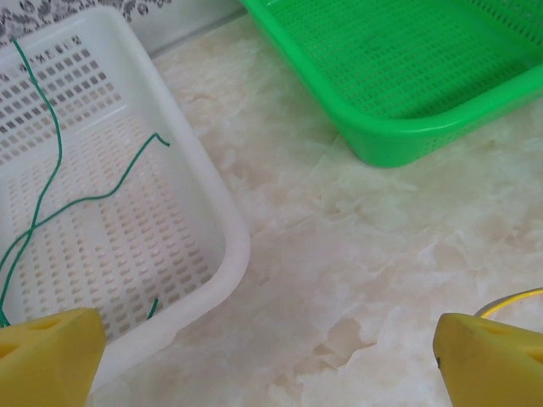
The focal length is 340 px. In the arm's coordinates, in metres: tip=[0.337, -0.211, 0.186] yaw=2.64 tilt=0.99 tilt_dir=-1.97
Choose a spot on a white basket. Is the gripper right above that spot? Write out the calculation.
White basket: at (166, 241)
Going straight down, the gripper lands at: (305, 371)
Gap right in the picture ~ -0.121 m
Gap up in the picture ~ 0.109 m
Picture right, in the arm's axes = (cos(yaw), sin(yaw)) = (cos(2.64), sin(2.64)) = (-0.877, 0.481)
Picture up, in the arm's axes = (-sin(yaw), cos(yaw)) = (-0.481, -0.877)
Move = gap right * picture right + gap up * picture up = -0.121 * (-0.877, 0.481) + 0.109 * (-0.481, -0.877) = (0.054, -0.154) m
Goal = tip + move = (0.337, -0.211) + (0.054, -0.154) = (0.391, -0.365) m
Length of the move = sqrt(0.054**2 + (-0.154)**2) = 0.163 m
Lined up (within 0.02 m)? 0.163 >= 0.02, so no
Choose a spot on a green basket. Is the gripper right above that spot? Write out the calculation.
Green basket: at (405, 74)
Going straight down, the gripper lands at: (305, 371)
Gap right in the picture ~ 0.122 m
Gap up in the picture ~ 0.279 m
Picture right, in the arm's axes = (cos(yaw), sin(yaw)) = (cos(2.64), sin(2.64)) = (-0.877, 0.481)
Picture up, in the arm's axes = (-sin(yaw), cos(yaw)) = (-0.481, -0.877)
Move = gap right * picture right + gap up * picture up = 0.122 * (-0.877, 0.481) + 0.279 * (-0.481, -0.877) = (-0.241, -0.186) m
Goal = tip + move = (0.337, -0.211) + (-0.241, -0.186) = (0.096, -0.397) m
Length of the move = sqrt((-0.241)**2 + (-0.186)**2) = 0.304 m
Lined up (within 0.02 m)? 0.304 >= 0.02, so no
